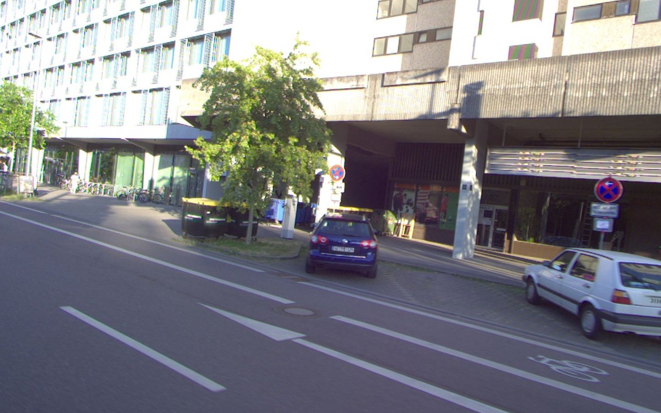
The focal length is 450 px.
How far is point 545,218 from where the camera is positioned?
23.8 meters

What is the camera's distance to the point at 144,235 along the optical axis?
15887mm

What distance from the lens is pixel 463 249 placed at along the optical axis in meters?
16.5

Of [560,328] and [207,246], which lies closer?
[560,328]

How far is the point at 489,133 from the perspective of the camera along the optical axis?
1732 centimetres

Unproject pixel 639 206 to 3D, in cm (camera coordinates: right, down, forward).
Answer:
(1267, -2, 1732)

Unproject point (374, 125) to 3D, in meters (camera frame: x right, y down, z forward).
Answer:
(2.10, -3.66, 21.20)

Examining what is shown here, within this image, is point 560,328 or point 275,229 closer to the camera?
point 560,328

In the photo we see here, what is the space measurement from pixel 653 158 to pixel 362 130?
13.1 meters

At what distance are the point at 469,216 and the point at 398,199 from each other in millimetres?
8586

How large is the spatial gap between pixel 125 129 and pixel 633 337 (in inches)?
1320

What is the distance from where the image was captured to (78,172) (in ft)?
140

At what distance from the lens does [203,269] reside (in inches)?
400

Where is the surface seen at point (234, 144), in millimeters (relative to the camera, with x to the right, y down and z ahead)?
(-2753, -1747, 13596)

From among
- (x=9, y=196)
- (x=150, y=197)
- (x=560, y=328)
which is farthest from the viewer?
(x=150, y=197)

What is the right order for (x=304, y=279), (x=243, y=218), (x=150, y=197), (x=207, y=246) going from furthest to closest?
(x=150, y=197), (x=243, y=218), (x=207, y=246), (x=304, y=279)

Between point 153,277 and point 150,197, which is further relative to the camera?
point 150,197

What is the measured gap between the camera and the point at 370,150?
23.9m

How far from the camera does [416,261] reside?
48.1 ft

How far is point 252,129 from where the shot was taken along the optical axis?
13337 mm

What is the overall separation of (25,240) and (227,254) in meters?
4.55

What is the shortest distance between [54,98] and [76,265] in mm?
40811

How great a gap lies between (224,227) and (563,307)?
34.5ft
